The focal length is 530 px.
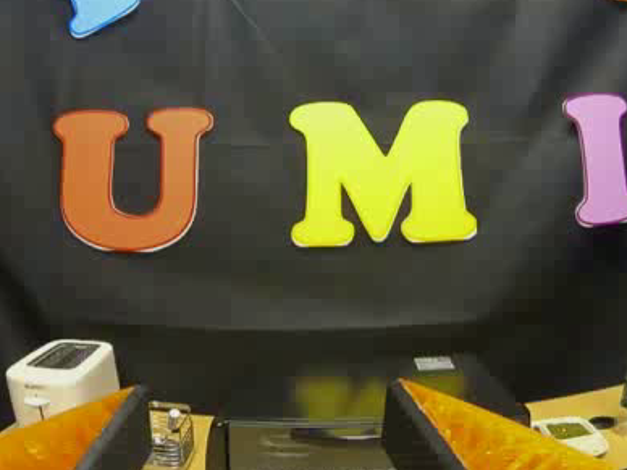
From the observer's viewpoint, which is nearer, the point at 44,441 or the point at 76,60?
the point at 44,441

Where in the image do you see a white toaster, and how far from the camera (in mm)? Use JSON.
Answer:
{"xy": [62, 378], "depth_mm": 594}

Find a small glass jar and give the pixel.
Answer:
(168, 436)

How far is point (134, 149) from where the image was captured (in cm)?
87.6

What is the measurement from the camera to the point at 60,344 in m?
0.70

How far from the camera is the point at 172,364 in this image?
2.874 ft

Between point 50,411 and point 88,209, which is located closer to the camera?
point 50,411

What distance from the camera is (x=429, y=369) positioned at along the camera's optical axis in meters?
0.57

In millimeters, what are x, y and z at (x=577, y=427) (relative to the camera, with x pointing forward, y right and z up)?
(652, 394, -338)

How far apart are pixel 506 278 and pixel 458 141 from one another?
293mm

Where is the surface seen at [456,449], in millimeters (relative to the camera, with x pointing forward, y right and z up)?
(114, 35, -61)

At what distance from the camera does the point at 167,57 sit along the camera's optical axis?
87.2cm

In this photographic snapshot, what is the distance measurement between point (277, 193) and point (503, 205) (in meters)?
0.40

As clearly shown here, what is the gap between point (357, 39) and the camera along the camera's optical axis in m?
0.89

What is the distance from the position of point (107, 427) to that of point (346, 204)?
783 millimetres

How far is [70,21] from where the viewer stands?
2.789 feet

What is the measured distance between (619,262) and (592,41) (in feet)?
1.62

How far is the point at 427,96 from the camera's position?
2.961 feet

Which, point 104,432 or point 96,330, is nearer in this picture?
point 104,432
